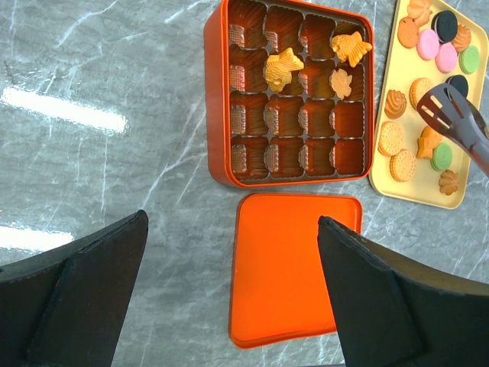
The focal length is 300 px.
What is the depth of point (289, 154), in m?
0.34
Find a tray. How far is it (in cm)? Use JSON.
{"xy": [263, 130], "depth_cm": 31.8}
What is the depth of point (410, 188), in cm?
46.1
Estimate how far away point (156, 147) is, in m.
0.30
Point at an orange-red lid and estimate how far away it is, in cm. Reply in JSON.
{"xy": [280, 303], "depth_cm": 37.6}
